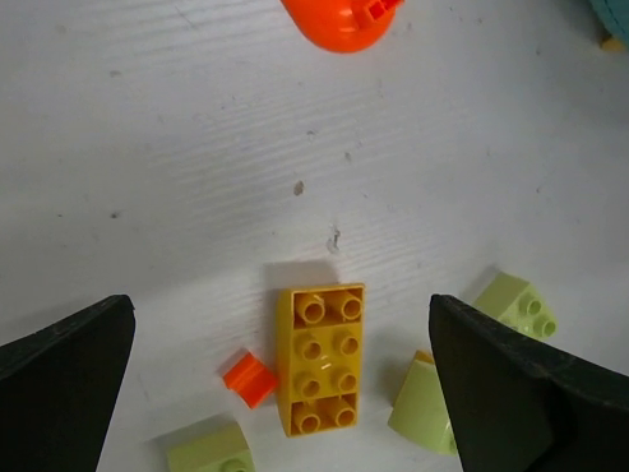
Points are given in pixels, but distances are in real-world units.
Going straight from pixel (495, 250) to pixel (309, 33) covers five inches.
The segment joining pixel (577, 206) and pixel (564, 70) has a length of three inches.
Looking at pixel (257, 397) and pixel (584, 308), the one further back is pixel (584, 308).
Going straight from pixel (158, 212) to pixel (257, 397) covers three inches.
Pixel (577, 206) has a depth from the camera of ten inches.
